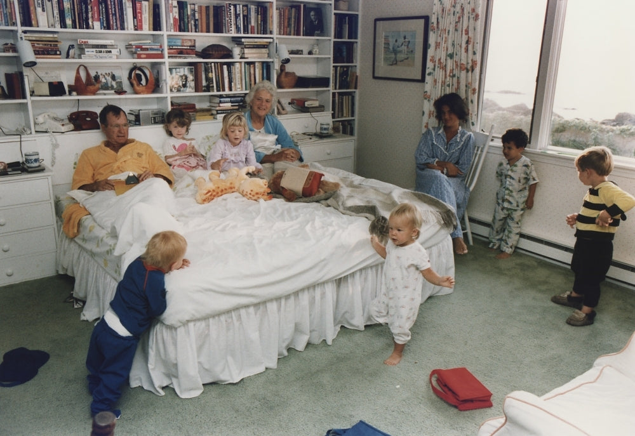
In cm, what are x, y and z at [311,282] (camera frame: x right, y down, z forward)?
(-3, 32, 255)

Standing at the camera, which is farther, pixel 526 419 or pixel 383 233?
pixel 383 233

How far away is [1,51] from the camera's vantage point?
346cm

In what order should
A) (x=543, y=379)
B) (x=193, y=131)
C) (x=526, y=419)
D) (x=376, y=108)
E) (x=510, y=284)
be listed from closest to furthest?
(x=526, y=419), (x=543, y=379), (x=510, y=284), (x=193, y=131), (x=376, y=108)

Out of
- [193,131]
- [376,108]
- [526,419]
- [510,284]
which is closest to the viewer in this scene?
[526,419]

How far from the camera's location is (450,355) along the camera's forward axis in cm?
262

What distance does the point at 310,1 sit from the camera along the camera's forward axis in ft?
15.5

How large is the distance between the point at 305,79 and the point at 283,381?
325 centimetres

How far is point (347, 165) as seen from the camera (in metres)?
5.04

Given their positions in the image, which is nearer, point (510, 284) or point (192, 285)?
point (192, 285)

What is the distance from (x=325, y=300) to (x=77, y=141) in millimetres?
2195

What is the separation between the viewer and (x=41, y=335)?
8.99 ft

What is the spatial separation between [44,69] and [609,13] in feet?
12.9

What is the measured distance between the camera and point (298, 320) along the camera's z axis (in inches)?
103

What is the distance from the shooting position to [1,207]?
3.19 meters

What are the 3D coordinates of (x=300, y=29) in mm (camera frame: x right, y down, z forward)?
(-164, -1773, 4785)

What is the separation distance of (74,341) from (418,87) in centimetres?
351

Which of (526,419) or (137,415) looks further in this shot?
(137,415)

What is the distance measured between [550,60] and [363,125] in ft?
6.91

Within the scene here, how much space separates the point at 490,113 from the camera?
4.24m

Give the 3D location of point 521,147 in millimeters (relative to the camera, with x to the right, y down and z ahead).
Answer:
(1507, -520, 3758)

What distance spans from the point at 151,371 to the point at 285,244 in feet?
2.76

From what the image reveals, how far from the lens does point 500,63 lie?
13.4 ft
